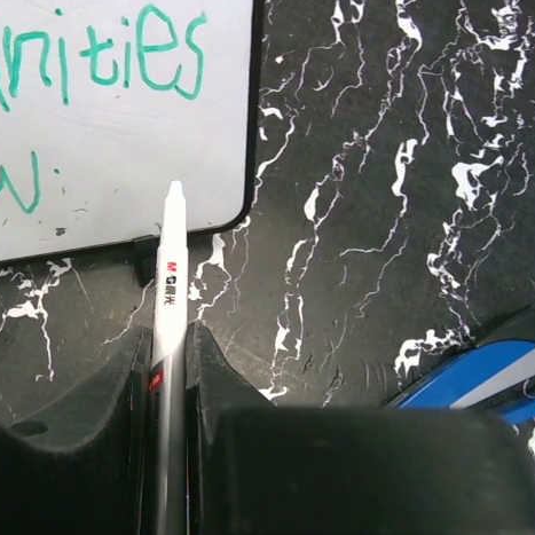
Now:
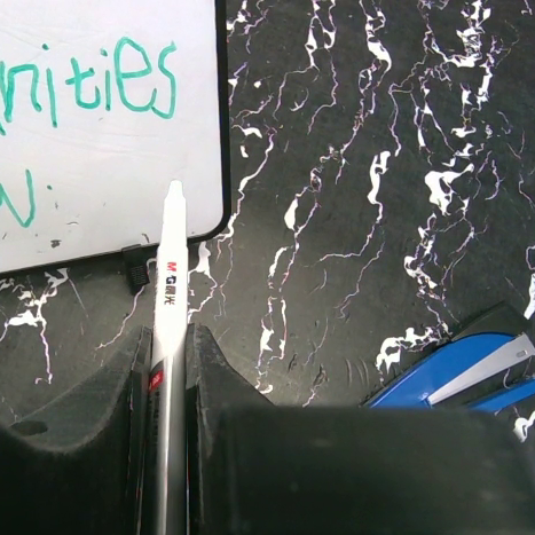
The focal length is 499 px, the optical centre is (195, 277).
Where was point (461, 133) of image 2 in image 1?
[491, 122]
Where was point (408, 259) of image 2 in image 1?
[431, 256]
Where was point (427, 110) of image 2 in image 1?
[458, 96]
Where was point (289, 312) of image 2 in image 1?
[306, 309]
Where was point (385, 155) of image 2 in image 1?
[412, 143]
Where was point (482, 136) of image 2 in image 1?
[514, 127]
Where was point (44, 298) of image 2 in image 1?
[45, 288]
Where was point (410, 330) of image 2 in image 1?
[431, 332]
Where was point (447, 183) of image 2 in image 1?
[475, 176]
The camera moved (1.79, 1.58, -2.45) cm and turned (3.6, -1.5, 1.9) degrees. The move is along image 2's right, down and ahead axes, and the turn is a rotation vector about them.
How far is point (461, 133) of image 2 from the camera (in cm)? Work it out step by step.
Same point in image 1: (491, 122)
Lens distortion: small
Corrected for the turn = (491, 122) rotated by (-3.6, 1.5, -1.9) degrees = (499, 144)
Parallax in x = 499 - 461 = 38 px
Pixels from centre = 499 - 195 = 304 px
Depth = (focal length · move right - pixels from centre · move ahead) / parallax = (499 · 1.79 - 304 · (-2.45)) / 38 = (893.21 - (-744.8)) / 38 = 1638.01 / 38 = 43.1 cm
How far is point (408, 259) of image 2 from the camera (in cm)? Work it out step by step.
Same point in image 1: (431, 256)
Lens distortion: small
Corrected for the turn = (431, 256) rotated by (-3.6, 1.5, -1.9) degrees = (447, 279)
Parallax in x = 447 - 408 = 39 px
Pixels from centre = 447 - 195 = 252 px
Depth = (focal length · move right - pixels from centre · move ahead) / parallax = (499 · 1.79 - 252 · (-2.45)) / 39 = (893.21 - (-617.4)) / 39 = 1510.61 / 39 = 38.7 cm
